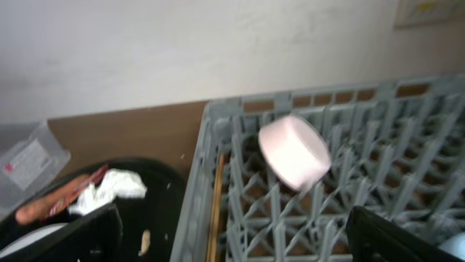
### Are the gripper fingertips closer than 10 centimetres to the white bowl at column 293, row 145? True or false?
False

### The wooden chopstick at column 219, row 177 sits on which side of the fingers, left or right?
Left

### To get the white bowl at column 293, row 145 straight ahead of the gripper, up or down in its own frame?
Down

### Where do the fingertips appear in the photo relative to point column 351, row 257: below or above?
Above

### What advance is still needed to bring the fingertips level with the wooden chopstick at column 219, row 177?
Around 10.7 inches

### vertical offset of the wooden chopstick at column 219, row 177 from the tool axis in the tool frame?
6.9 inches down

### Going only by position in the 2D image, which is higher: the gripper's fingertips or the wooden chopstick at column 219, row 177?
The wooden chopstick at column 219, row 177

